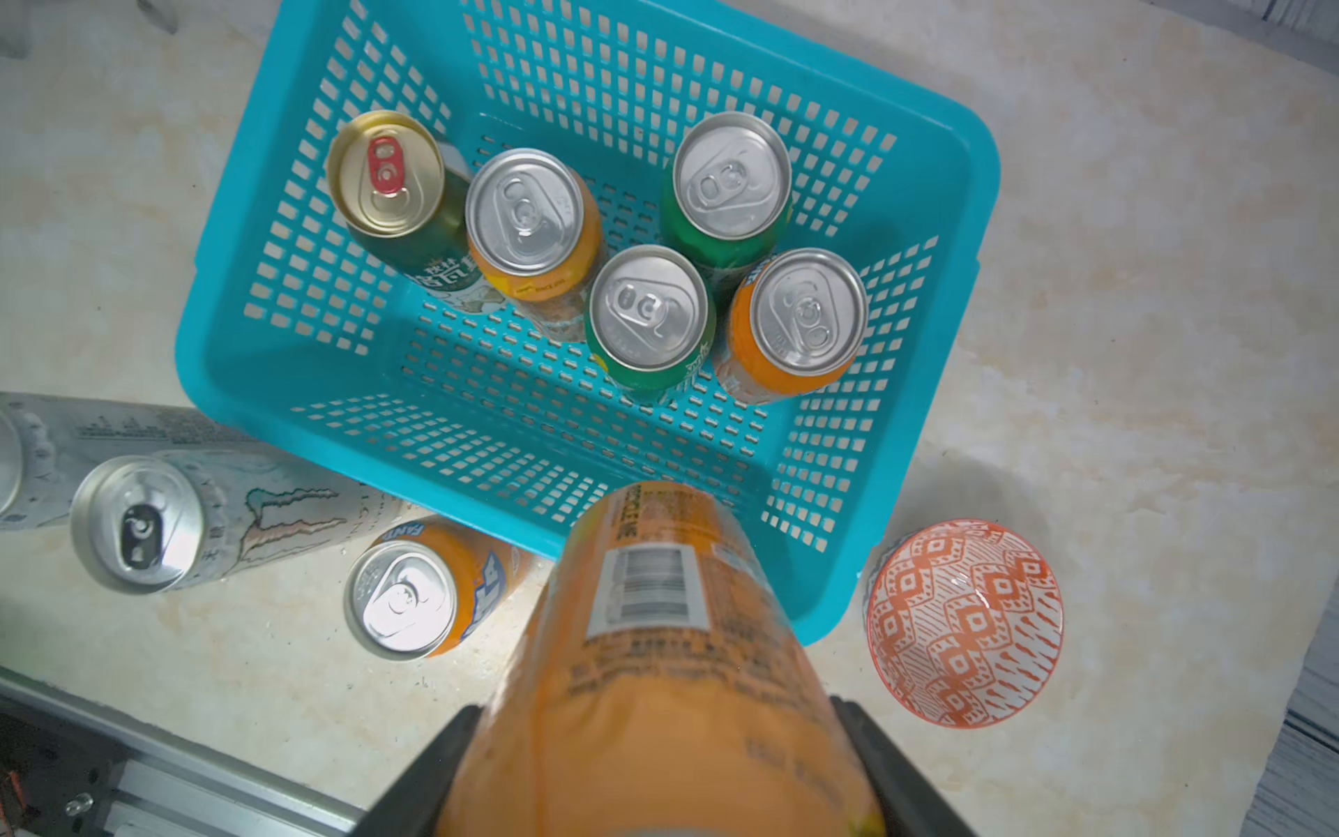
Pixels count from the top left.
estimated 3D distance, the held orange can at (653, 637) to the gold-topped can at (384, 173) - 23.4 centimetres
